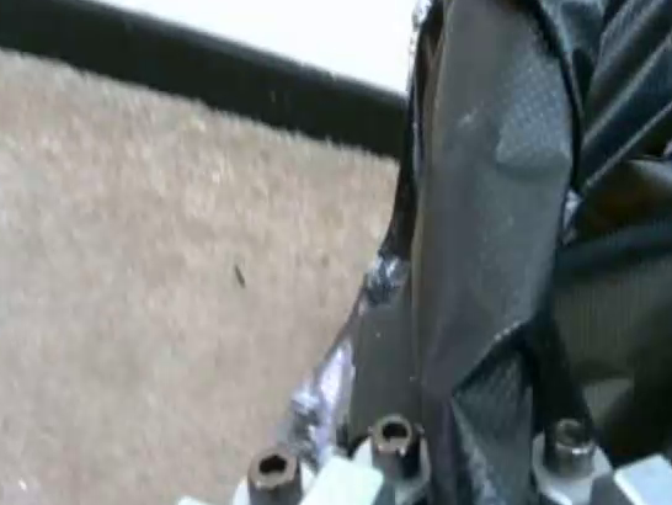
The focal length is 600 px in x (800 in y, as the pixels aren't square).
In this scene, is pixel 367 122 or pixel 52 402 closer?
pixel 52 402

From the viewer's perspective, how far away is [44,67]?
540mm

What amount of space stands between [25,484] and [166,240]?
0.167 meters

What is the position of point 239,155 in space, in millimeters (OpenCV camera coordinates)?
(-84, -63, 546)

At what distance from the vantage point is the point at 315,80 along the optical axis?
55.2cm

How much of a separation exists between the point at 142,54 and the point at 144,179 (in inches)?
3.55

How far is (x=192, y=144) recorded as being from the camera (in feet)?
1.766

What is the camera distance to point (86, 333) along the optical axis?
1.402 ft

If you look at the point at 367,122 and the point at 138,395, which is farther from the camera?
the point at 367,122

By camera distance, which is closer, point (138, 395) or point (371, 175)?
point (138, 395)

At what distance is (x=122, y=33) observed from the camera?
53.4 cm

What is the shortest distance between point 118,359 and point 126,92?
204 mm

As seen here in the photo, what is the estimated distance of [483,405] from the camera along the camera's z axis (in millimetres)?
97

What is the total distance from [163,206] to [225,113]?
10.3 centimetres

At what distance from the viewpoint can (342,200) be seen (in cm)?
55.2

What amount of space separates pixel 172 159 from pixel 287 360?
0.561ft

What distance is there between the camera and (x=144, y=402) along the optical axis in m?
0.411

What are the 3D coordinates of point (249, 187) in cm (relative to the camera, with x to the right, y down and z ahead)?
(-7.3, -4.1, 53.1)

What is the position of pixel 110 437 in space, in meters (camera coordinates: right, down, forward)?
(-0.144, 0.090, 0.394)

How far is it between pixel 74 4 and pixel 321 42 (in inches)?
8.02

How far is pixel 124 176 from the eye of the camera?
50.4cm
